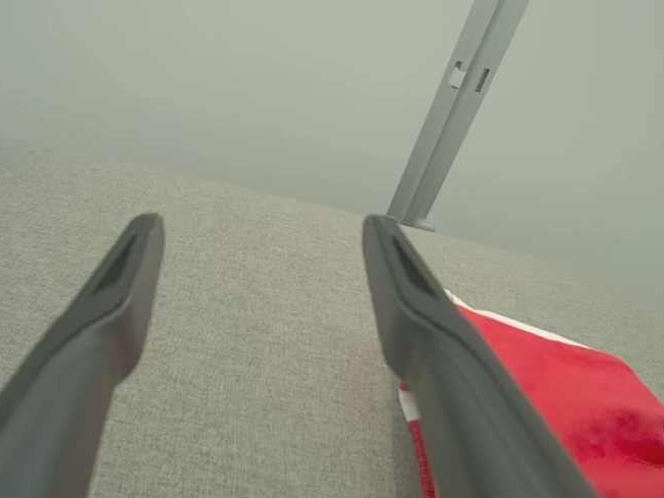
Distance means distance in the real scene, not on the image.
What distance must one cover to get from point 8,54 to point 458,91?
2.023 feet

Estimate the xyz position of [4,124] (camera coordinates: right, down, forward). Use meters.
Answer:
(-0.466, -0.176, 0.639)

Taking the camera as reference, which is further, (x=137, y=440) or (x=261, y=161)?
(x=261, y=161)

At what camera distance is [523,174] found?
2.633ft

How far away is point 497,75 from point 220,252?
1.732ft

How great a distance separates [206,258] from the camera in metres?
0.337

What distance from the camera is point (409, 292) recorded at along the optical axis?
0.303 ft

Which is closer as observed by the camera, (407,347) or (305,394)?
(407,347)

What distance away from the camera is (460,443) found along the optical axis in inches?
2.93

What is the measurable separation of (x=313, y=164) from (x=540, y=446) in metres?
0.707

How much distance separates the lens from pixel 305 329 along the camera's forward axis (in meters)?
0.312

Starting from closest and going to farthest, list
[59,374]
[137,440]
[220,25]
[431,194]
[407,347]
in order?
[59,374] < [407,347] < [137,440] < [220,25] < [431,194]

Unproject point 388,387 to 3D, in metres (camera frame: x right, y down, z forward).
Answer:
(0.031, 0.077, 0.297)

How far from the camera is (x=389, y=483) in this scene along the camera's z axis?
248 millimetres

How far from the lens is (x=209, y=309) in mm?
296

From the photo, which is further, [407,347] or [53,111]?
[53,111]

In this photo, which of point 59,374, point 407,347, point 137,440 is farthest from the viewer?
point 137,440

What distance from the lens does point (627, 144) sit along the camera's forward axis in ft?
2.587

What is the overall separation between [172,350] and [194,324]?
24 millimetres

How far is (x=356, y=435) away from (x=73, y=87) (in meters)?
0.604

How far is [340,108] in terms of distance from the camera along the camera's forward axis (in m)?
0.710

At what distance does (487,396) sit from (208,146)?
0.687 metres

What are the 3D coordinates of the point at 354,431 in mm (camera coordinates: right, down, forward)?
(11, 92, 265)
